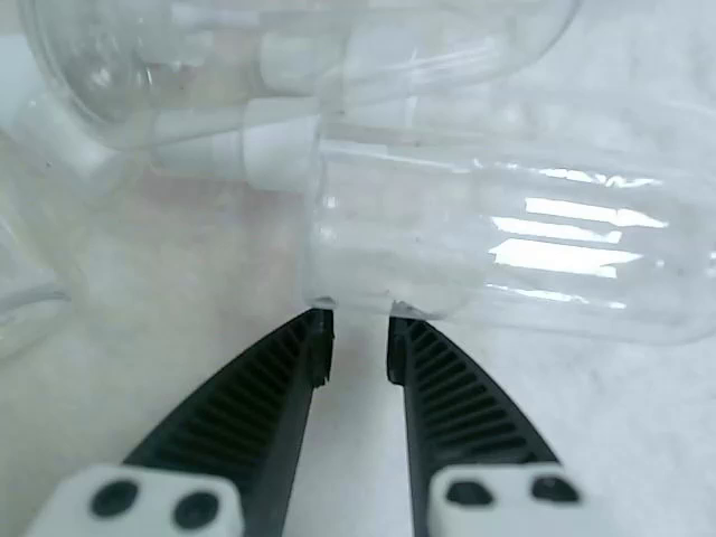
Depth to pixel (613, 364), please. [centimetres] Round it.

17

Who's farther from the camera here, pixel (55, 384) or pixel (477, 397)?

pixel (55, 384)

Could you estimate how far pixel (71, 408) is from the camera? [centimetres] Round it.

15

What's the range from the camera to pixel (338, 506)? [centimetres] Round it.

16

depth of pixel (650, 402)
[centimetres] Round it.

17

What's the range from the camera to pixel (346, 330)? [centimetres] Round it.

16

